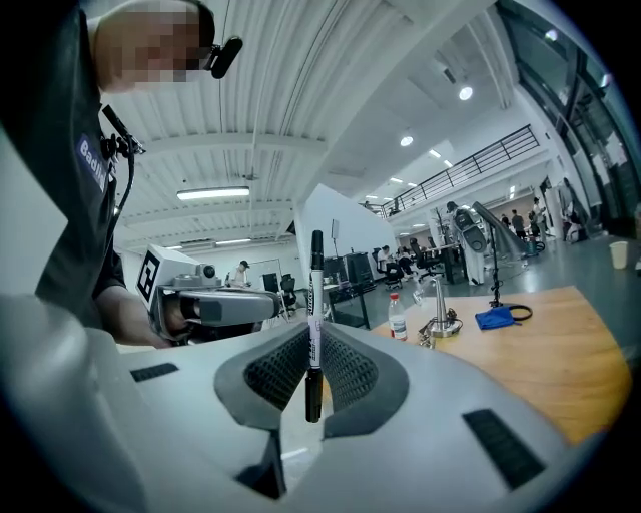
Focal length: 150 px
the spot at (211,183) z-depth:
7.2 feet
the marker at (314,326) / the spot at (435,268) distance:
13.5 feet
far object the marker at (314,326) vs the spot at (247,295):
The spot at (247,295)
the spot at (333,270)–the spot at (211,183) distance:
9.7 feet
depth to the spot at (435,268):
10.2 feet
